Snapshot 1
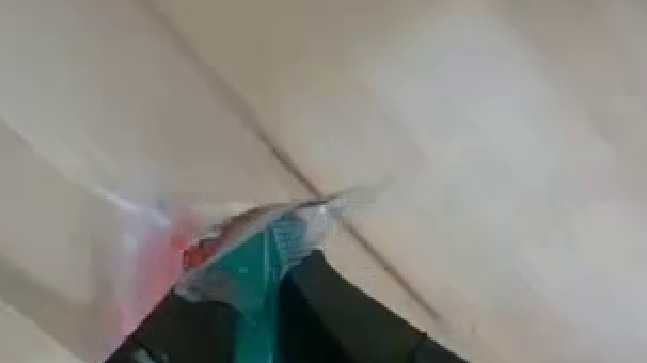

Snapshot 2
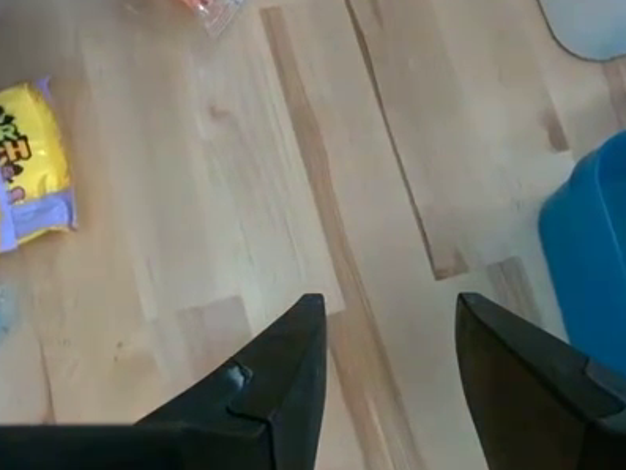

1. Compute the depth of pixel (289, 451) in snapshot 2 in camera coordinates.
Around 2.7 inches
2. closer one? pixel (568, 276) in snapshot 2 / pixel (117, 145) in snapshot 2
Pixel (568, 276) in snapshot 2
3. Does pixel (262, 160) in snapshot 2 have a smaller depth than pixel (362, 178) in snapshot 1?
No
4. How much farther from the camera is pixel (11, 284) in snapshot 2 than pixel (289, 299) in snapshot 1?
5.6 inches
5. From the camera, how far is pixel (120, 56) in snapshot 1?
Around 5.2 inches
